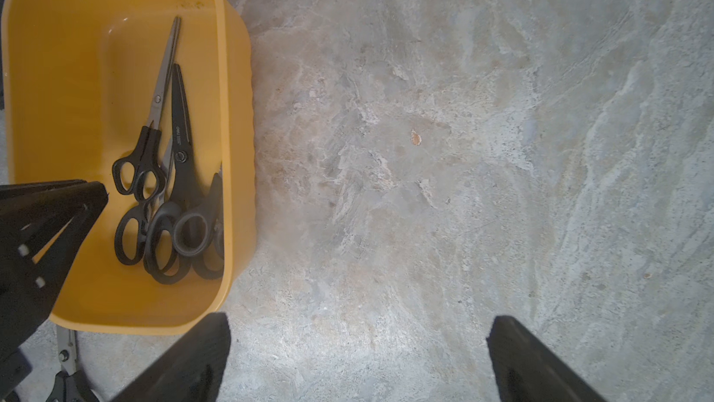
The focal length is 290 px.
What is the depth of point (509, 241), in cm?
23.7
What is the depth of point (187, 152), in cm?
25.5
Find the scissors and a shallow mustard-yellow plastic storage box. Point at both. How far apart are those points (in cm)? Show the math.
Scissors: at (138, 213), depth: about 26.5 cm
Shallow mustard-yellow plastic storage box: at (94, 1), depth: about 23.1 cm
Offset across the image: about 16.2 cm
Depth offset = 26.5 - 23.1 = 3.4 cm
Total distance = sqrt(offset across the image^2 + depth offset^2) = sqrt(16.2^2 + 3.4^2) = 16.6 cm
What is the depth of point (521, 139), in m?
0.233
